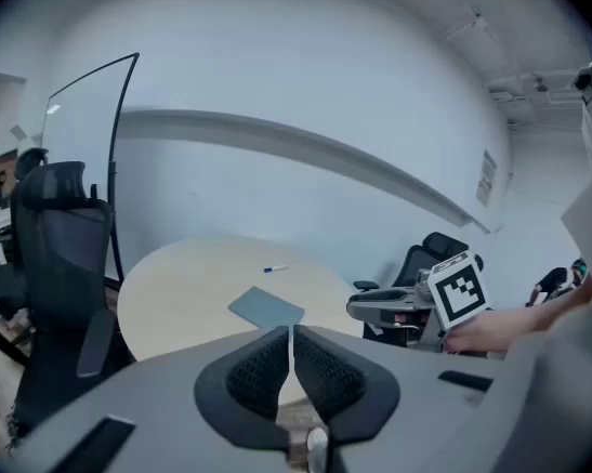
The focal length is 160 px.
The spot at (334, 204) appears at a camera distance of 1349 mm.
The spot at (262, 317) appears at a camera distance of 495 mm.
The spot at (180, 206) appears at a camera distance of 1061 mm.
